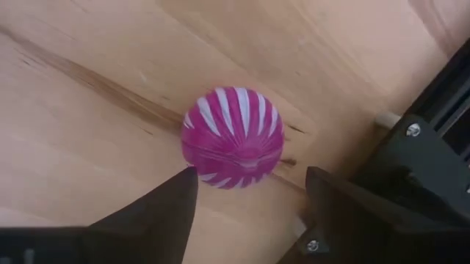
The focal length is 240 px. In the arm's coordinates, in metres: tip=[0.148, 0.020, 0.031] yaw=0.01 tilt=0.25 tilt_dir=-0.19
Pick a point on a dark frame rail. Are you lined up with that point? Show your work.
Dark frame rail: pixel (433, 139)
Going straight down, the gripper lands at: (249, 164)
Error right in the image ≈ 0.147 m
Error up in the image ≈ -0.011 m (as if seen from straight overhead; perspective puts the point's pixel above the landing spot)
Image right, in the arm's axes = (cos(yaw), sin(yaw)) = (cos(0.01), sin(0.01)) = (1.000, 0.010)
Image up, in the arm's axes = (-sin(yaw), cos(yaw)) = (-0.010, 1.000)
Move = error right · image right + error up · image up = 0.147 · (1.000, 0.010) + (-0.011) · (-0.010, 1.000) = (0.147, -0.010) m
Goal = tip + move = (0.148, 0.020) + (0.147, -0.010) = (0.295, 0.010) m
Length of the move = √(0.147² + (-0.010)²) = 0.147 m
Lined up (within 0.02 m)? 0.147 ≥ 0.02, so no
